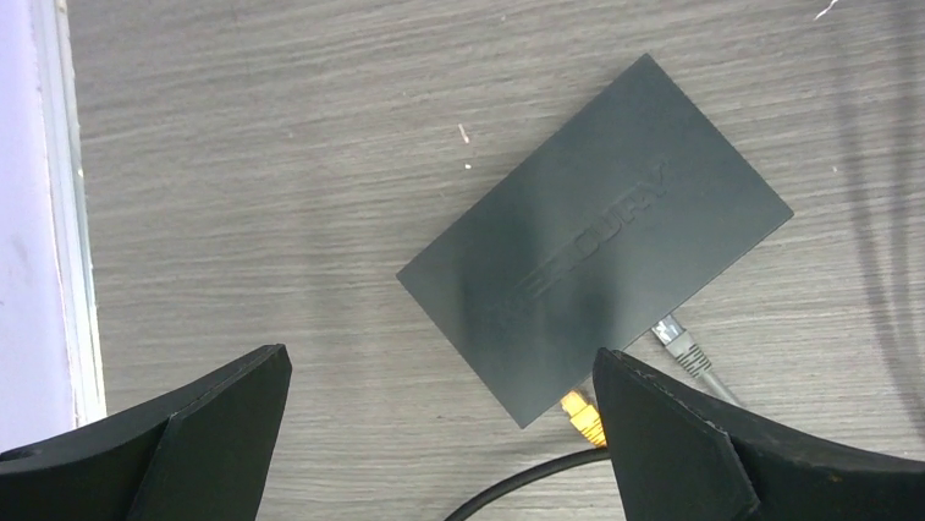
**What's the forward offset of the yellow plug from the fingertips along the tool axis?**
4.2 cm

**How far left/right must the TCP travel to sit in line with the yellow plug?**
right: 6.8 cm

